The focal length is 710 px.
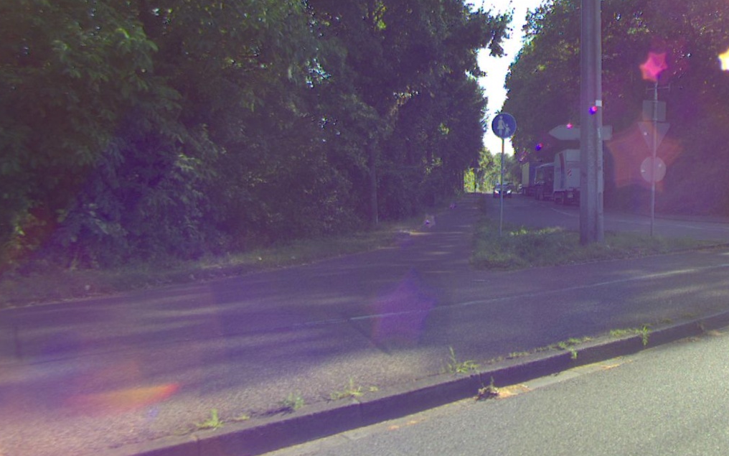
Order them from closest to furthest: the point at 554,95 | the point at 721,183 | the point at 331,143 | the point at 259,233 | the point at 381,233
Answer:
1. the point at 331,143
2. the point at 259,233
3. the point at 381,233
4. the point at 721,183
5. the point at 554,95

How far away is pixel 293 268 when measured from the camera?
434 inches

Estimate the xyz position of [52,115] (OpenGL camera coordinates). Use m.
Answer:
(-4.10, 1.46, -10.19)

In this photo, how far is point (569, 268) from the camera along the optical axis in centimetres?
1075

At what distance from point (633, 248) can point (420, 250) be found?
423 cm

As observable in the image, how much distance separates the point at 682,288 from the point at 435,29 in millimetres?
11563

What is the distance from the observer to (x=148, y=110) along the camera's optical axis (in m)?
12.3

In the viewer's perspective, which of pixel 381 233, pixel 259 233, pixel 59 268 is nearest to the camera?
pixel 59 268

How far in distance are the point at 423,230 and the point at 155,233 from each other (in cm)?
879

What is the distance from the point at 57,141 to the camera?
9.69 metres

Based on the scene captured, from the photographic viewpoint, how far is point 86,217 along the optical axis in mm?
10341

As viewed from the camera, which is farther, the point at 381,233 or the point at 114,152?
the point at 381,233

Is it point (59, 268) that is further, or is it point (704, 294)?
point (59, 268)

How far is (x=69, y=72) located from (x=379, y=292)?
15.1 ft

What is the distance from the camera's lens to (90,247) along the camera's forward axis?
11264 millimetres

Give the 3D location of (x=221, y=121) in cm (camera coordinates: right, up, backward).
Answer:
(-247, 181, -1298)

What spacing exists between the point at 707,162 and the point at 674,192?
1.98 meters

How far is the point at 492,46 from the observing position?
19437 mm

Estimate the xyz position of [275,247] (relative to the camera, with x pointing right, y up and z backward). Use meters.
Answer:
(-1.67, -0.34, -14.31)

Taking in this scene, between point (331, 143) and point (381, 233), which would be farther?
point (381, 233)

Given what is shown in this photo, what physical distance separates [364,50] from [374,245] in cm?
533

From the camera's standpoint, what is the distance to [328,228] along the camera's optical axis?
19674 mm

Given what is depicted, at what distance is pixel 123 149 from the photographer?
1194 cm
